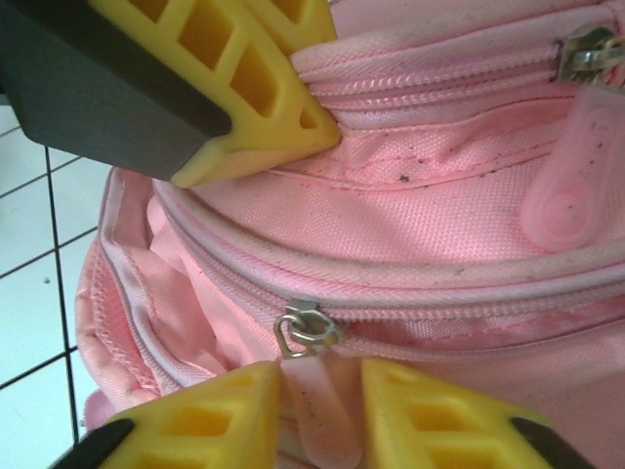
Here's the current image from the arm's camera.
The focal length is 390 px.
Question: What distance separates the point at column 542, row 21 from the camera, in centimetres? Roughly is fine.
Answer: 7 centimetres

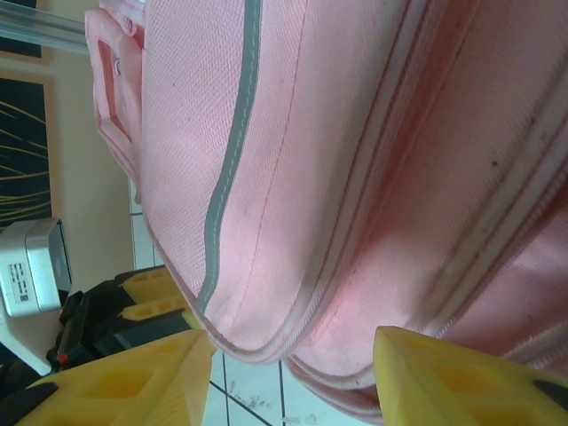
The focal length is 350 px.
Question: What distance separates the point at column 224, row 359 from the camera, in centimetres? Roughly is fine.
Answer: 37 centimetres

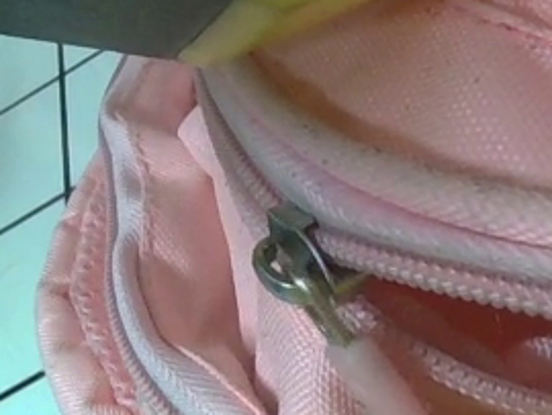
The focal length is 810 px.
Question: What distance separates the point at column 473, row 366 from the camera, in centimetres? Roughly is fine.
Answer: 9 centimetres

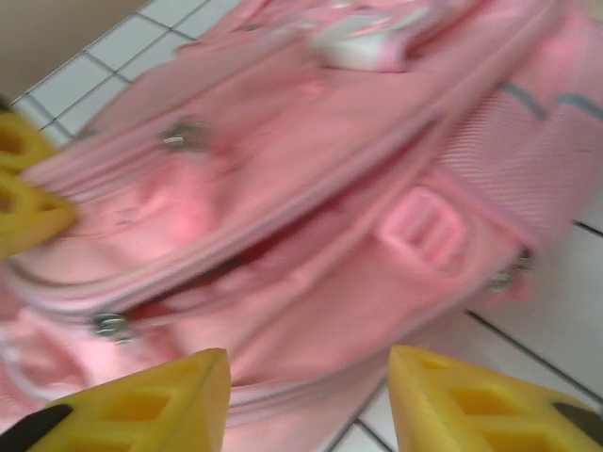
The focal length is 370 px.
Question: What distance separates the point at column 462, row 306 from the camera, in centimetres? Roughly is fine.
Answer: 16 centimetres

